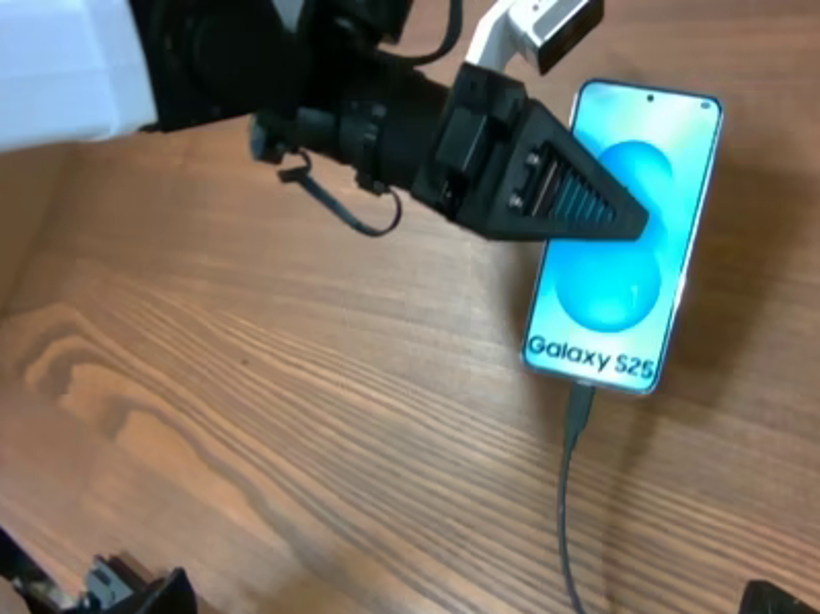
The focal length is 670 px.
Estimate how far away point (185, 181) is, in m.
0.664
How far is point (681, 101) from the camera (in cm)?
31.8
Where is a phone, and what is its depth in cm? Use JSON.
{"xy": [609, 286], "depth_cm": 33.1}
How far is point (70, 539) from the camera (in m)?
0.616
